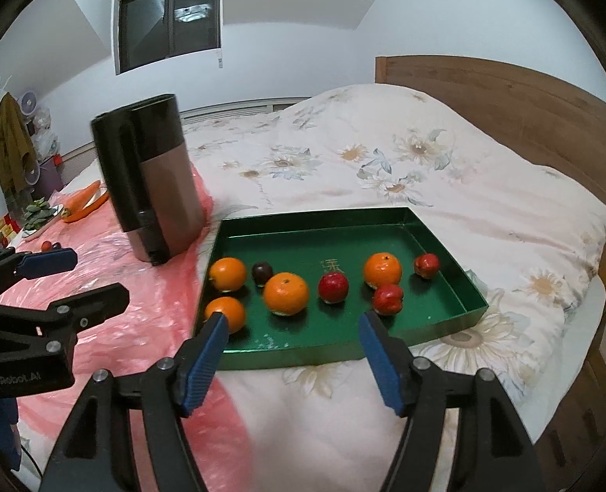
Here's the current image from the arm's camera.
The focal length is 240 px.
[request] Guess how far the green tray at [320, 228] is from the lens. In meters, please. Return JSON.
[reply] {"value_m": 0.370}
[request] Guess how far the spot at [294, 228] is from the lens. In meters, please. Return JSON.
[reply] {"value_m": 0.365}
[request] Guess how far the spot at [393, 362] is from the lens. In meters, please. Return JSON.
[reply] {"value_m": 0.074}
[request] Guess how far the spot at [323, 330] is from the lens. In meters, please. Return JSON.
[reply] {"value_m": 0.227}
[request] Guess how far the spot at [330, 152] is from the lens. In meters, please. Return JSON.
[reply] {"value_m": 0.647}
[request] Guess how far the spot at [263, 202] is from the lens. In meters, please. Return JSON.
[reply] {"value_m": 0.427}
